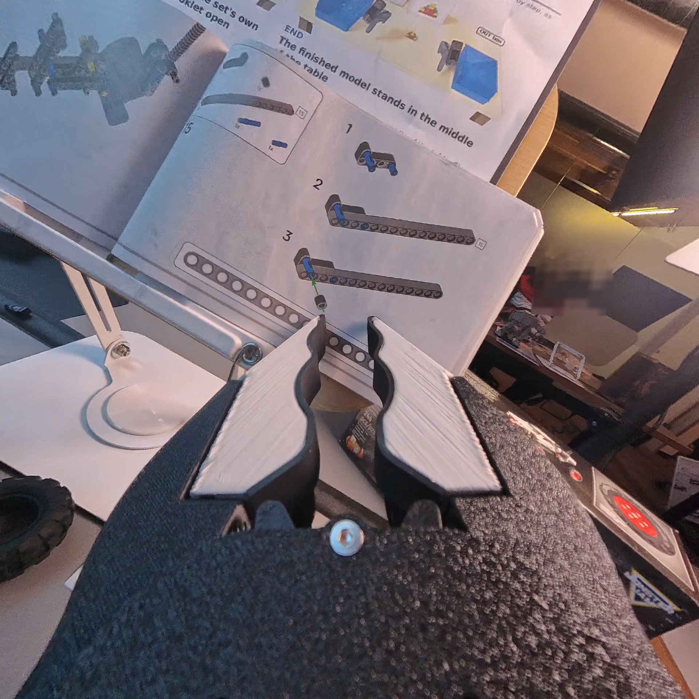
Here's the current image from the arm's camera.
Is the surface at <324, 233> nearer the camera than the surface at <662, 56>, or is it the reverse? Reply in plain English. The surface at <324, 233>, it seems.
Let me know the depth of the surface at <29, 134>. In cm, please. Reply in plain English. Somewhere near 14.9 cm.
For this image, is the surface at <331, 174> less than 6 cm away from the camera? No
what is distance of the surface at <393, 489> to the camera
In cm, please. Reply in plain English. About 7.3 cm.
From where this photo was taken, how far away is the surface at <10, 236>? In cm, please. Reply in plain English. 35.3 cm.
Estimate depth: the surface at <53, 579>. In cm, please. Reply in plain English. That's 16.9 cm.
